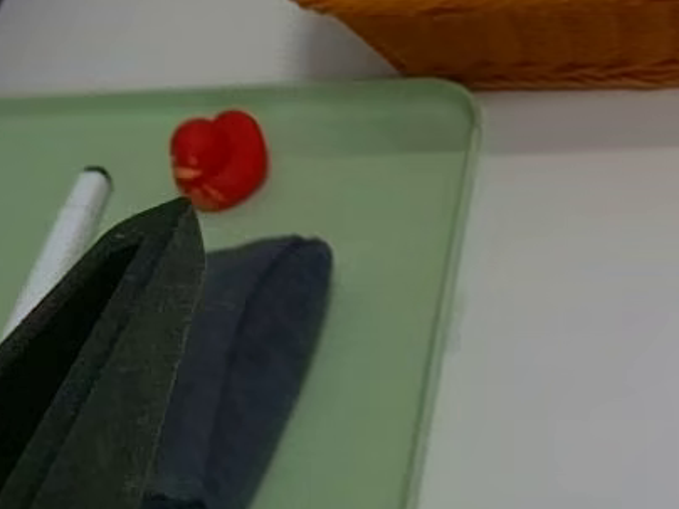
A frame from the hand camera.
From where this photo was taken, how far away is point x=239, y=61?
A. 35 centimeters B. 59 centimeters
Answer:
B
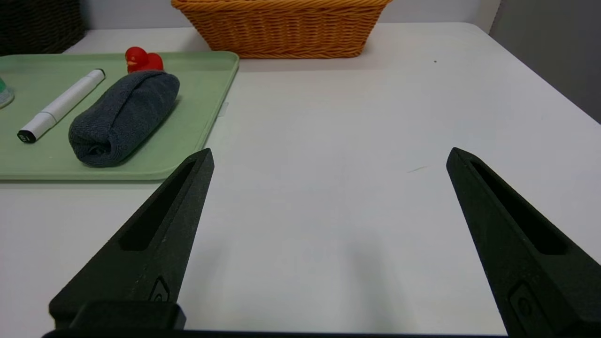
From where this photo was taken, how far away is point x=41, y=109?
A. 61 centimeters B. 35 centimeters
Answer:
B
